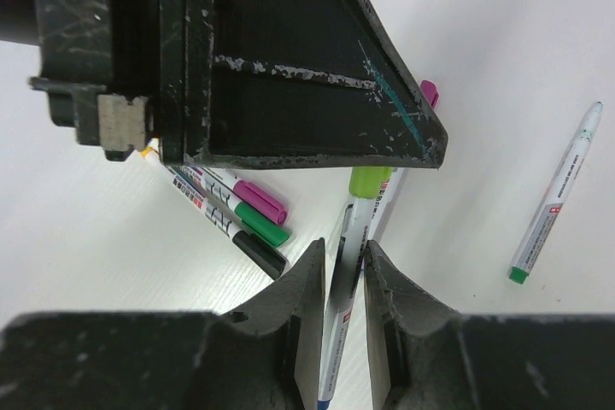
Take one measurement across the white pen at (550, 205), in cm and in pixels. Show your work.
Actual size: about 13.0 cm
Edge pixels: (514, 280), (601, 103)
Size in the image = sqrt((601 - 514)^2 + (280 - 103)^2) = 197 px
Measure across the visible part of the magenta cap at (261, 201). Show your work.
Actual size: about 4.2 cm
Edge pixels: (236, 183), (285, 218)
Size in the image = sqrt((285 - 236)^2 + (218 - 183)^2) = 60 px
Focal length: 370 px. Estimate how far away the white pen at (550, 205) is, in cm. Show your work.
Distance = focal length * actual size / size in the image = 370 * 13.0 / 197 = 24.4 cm
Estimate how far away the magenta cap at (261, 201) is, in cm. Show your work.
Distance = focal length * actual size / size in the image = 370 * 4.2 / 60 = 25.9 cm
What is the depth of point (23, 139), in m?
0.29
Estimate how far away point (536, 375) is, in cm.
3.1
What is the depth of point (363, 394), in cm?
23.0
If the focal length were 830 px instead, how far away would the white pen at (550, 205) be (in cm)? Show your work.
Distance = focal length * actual size / size in the image = 830 * 13.0 / 197 = 54.8 cm
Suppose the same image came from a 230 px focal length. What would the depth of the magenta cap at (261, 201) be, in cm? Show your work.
Distance = focal length * actual size / size in the image = 230 * 4.2 / 60 = 16.1 cm
